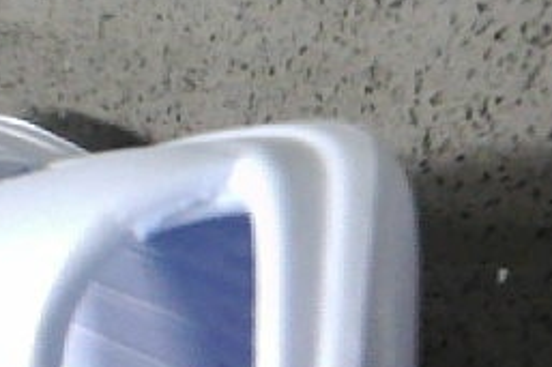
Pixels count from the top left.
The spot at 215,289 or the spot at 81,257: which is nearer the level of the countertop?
The spot at 215,289.
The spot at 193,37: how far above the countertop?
Around 0.000 m.
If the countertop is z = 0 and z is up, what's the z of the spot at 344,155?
Around 0.092 m.
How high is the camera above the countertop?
Around 0.162 m.
